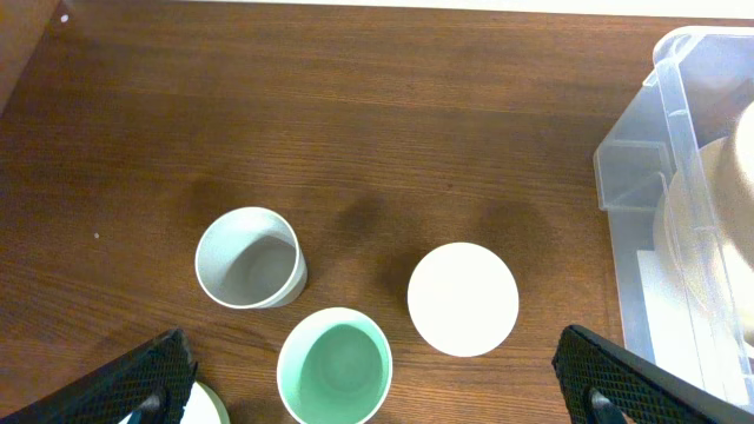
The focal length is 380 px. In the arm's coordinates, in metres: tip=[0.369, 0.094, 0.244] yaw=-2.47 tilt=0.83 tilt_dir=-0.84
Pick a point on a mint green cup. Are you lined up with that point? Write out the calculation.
Mint green cup: pixel (336, 358)
Going straight down, the gripper lands at: (389, 358)
Gap right in the picture ≈ -0.048 m
Gap up in the picture ≈ 0.001 m
Picture right, in the arm's axes = (cos(yaw), sin(yaw)) = (cos(-2.47), sin(-2.47)) = (-0.783, -0.622)
Picture up, in the arm's axes = (-sin(yaw), cos(yaw)) = (0.622, -0.783)
Move = gap right × picture right + gap up × picture up = -0.048 × (-0.783, -0.622) + 0.001 × (0.622, -0.783) = (0.038, 0.029) m
New position = tip + move = (0.369, 0.094) + (0.038, 0.029) = (0.407, 0.123) m
Length of the move = √(0.038² + 0.029²) = 0.048 m
Lined up (within 0.02 m)? 0.048 ≥ 0.02, so no
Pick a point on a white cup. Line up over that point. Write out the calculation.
White cup: pixel (250, 264)
Going straight down, the gripper lands at: (389, 358)
Gap right in the picture ≈ -0.133 m
Gap up in the picture ≈ 0.082 m
Picture right, in the arm's axes = (cos(yaw), sin(yaw)) = (cos(-2.47), sin(-2.47)) = (-0.783, -0.622)
Picture up, in the arm's axes = (-sin(yaw), cos(yaw)) = (0.622, -0.783)
Move = gap right × picture right + gap up × picture up = -0.133 × (-0.783, -0.622) + 0.082 × (0.622, -0.783) = (0.155, 0.019) m
New position = tip + move = (0.369, 0.094) + (0.155, 0.019) = (0.524, 0.113) m
Length of the move = √(0.155² + 0.019²) = 0.156 m
Already lined up (within 0.02 m)? 0.156 ≥ 0.02, so no
